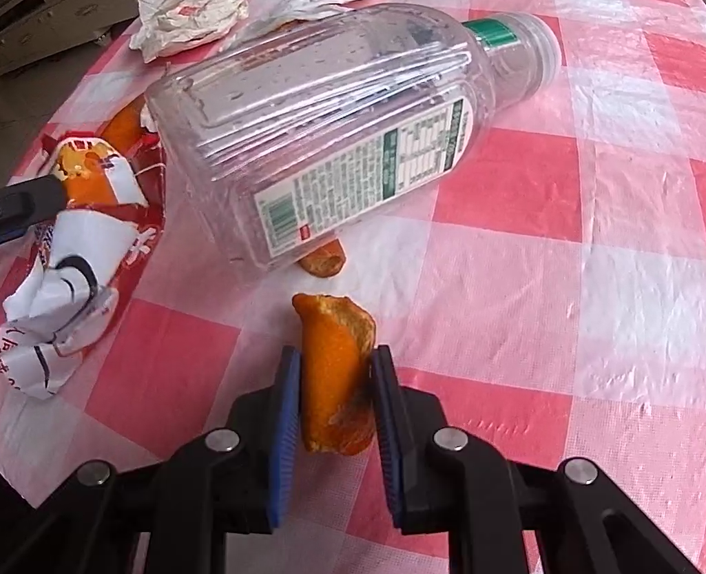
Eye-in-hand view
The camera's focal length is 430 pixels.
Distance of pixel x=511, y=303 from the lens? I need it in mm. 131
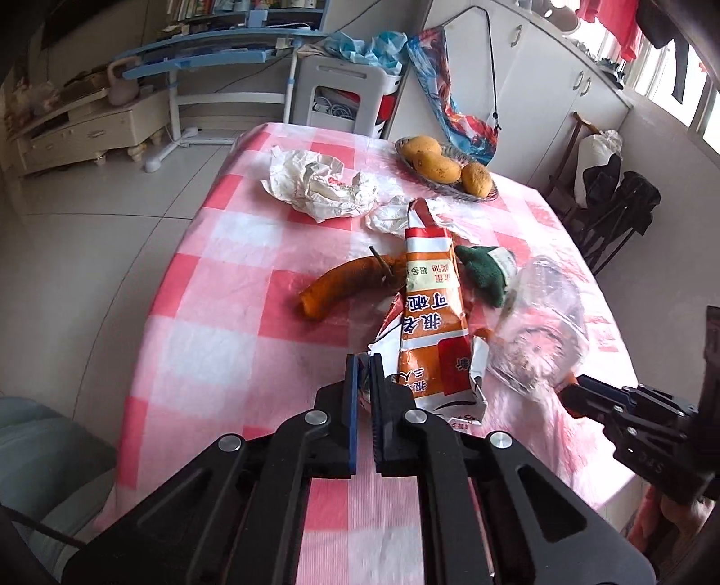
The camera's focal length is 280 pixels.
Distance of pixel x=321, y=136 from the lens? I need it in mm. 333
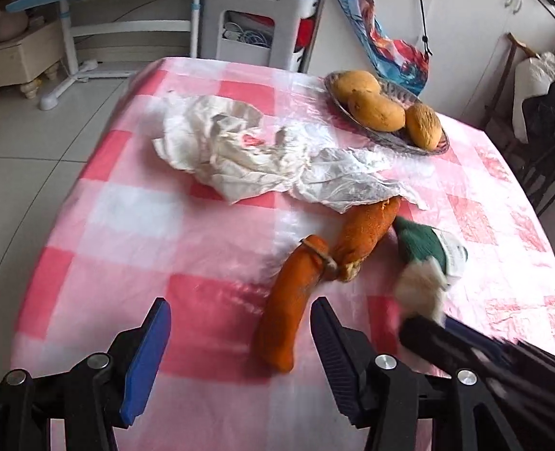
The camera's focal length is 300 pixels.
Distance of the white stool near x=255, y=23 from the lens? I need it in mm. 875
